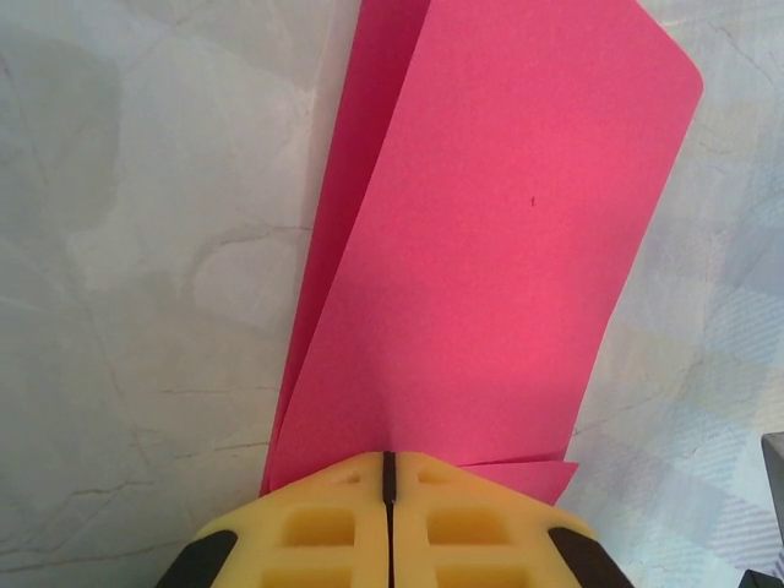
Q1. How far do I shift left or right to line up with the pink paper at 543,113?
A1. Just about 0.031 m right.

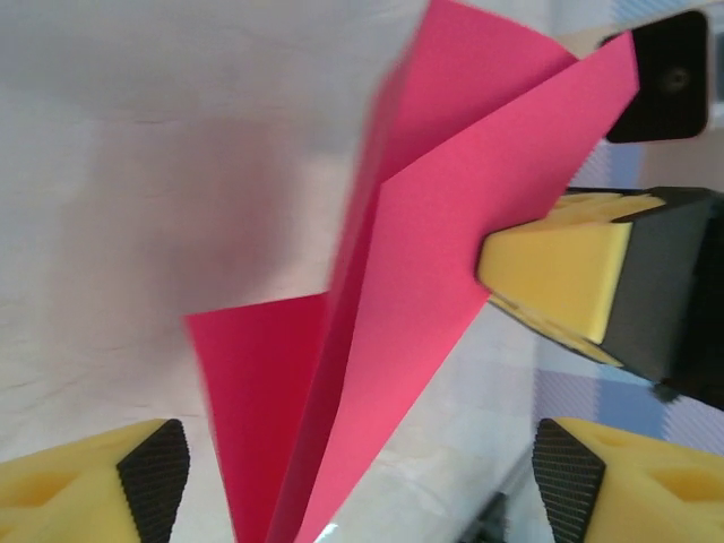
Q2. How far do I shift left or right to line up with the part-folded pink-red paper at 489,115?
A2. Just about 0.036 m right.

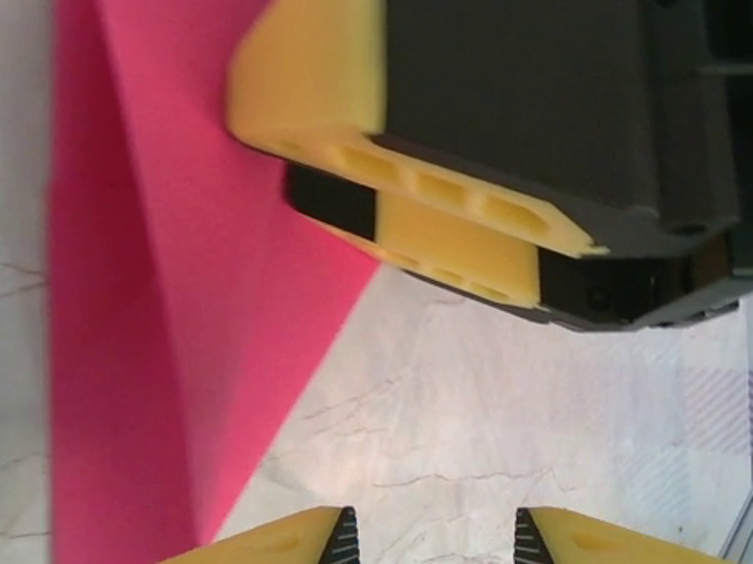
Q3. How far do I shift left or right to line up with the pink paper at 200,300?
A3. Just about 0.041 m left.

